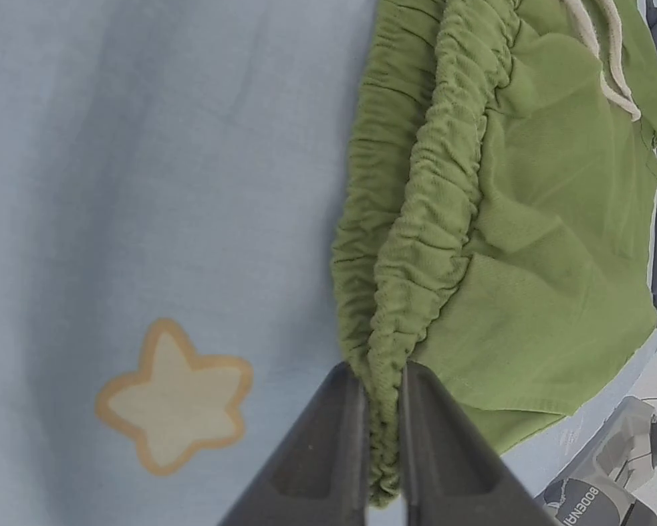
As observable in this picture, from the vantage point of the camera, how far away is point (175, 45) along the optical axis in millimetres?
61

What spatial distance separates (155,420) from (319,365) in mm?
43

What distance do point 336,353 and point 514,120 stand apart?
0.095 m

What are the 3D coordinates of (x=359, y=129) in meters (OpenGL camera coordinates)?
(0.008, 0.036, -0.089)

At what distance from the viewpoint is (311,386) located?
9.6 centimetres

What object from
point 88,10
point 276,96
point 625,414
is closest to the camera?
point 88,10

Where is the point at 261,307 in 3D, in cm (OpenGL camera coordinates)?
(-1.6, -1.1, -8.4)

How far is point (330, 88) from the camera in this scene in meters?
0.083

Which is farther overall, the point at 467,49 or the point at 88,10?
the point at 467,49

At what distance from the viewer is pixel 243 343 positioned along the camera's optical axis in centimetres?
8.3

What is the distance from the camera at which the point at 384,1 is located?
8.3cm

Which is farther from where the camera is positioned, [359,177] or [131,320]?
[359,177]

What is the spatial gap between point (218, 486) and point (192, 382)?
0.106 feet

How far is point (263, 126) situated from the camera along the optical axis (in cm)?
7.6

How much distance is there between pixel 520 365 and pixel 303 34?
13.4cm

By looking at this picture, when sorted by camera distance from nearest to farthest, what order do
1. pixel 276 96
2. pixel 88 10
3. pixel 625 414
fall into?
pixel 88 10 → pixel 276 96 → pixel 625 414

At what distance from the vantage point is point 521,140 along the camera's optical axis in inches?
4.08

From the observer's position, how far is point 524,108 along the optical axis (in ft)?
0.320

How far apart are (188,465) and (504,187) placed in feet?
0.402

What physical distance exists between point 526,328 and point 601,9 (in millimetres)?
177

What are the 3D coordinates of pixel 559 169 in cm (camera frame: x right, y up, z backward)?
(9.2, 3.4, -11.6)

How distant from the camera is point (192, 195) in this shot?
71 mm

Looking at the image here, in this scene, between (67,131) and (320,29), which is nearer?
(67,131)
